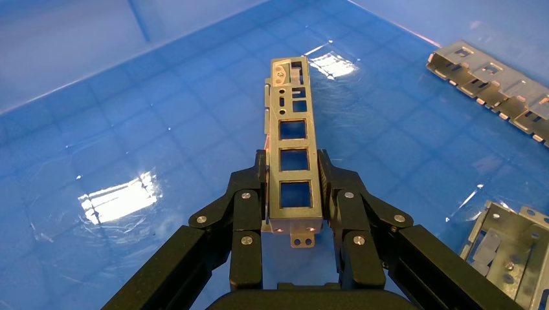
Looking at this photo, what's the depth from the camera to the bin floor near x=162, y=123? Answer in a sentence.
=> The bin floor near x=162, y=123 sits about 0.204 m away.
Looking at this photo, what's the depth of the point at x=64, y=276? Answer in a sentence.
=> The point at x=64, y=276 sits about 0.147 m away.
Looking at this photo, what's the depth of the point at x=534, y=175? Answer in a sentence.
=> The point at x=534, y=175 sits about 0.170 m away.
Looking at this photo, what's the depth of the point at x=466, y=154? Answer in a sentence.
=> The point at x=466, y=154 sits about 0.181 m away.
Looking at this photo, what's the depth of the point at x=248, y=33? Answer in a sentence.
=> The point at x=248, y=33 sits about 0.258 m away.
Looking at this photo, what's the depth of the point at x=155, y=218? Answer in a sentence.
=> The point at x=155, y=218 sits about 0.164 m away.
